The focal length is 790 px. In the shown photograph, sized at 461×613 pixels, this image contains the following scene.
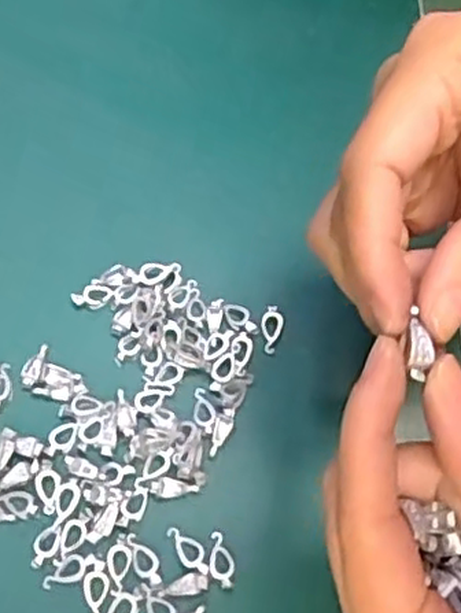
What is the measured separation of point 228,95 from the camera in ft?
1.16

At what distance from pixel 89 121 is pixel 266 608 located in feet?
0.70

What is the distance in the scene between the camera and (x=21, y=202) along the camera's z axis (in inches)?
13.15

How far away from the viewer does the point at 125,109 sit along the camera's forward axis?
35.4 centimetres

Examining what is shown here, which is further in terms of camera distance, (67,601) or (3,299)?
(3,299)

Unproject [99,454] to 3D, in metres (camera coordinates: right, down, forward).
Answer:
(-0.047, 0.052, 0.287)

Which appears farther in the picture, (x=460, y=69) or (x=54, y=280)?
(x=54, y=280)

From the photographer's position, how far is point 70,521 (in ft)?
0.92

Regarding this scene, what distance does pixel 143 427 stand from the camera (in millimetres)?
291

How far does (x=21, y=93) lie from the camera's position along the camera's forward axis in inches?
14.04

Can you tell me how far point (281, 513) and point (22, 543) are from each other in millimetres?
91

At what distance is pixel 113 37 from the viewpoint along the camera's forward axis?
36.9 cm

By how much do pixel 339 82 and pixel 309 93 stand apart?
1.5 cm

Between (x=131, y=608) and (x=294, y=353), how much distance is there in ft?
0.35

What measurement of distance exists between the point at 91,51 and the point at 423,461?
0.26 m

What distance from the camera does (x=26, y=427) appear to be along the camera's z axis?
292mm

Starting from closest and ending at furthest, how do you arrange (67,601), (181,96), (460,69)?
(460,69)
(67,601)
(181,96)

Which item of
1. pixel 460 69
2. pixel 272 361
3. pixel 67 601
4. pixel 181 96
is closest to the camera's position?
pixel 460 69

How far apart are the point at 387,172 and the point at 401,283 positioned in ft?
0.09

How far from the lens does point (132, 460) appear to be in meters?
0.29

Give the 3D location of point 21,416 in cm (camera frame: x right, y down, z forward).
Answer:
(-7.6, 4.0, 29.3)

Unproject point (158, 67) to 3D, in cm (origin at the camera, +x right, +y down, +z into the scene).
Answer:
(-3.4, -11.3, 36.4)
